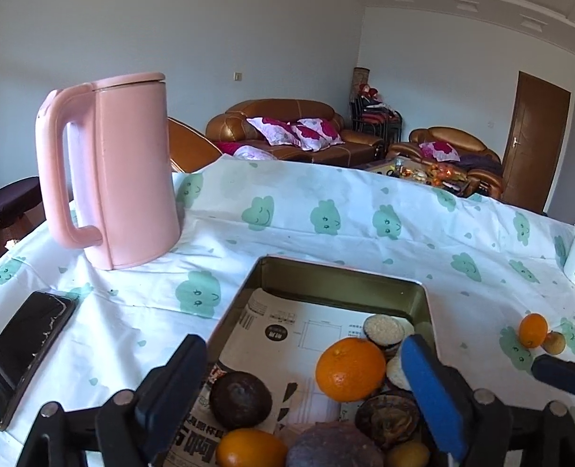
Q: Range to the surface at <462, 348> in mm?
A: 216 mm
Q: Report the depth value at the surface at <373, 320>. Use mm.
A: 209 mm
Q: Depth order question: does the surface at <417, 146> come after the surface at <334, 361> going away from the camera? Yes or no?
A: yes
